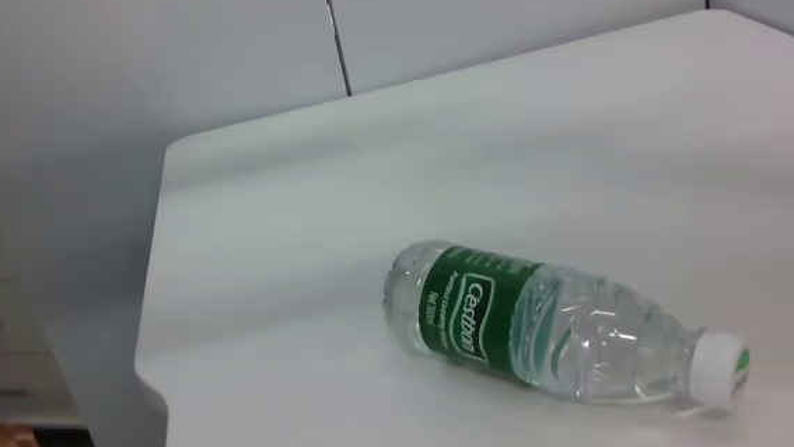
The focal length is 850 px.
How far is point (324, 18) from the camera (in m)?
0.867
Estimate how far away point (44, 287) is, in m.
0.936
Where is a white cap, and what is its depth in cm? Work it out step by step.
Position in the image: (720, 363)
Opposite edges: (711, 407), (726, 334)
Apparent size = sqrt((726 - 711)^2 + (407 - 334)^2) = 75 px
True size ≈ 3.2 cm
Distance from the camera = focal length * true size / apparent size = 850 * 3.2 / 75 = 36.3 cm
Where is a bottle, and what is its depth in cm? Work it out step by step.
Position in the image: (565, 331)
Opposite edges: (387, 282), (744, 382)
Apparent size = sqrt((744 - 387)^2 + (382 - 282)^2) = 371 px
True size ≈ 17.5 cm
Distance from the camera = focal length * true size / apparent size = 850 * 17.5 / 371 = 40.1 cm
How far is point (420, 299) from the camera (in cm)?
43.3
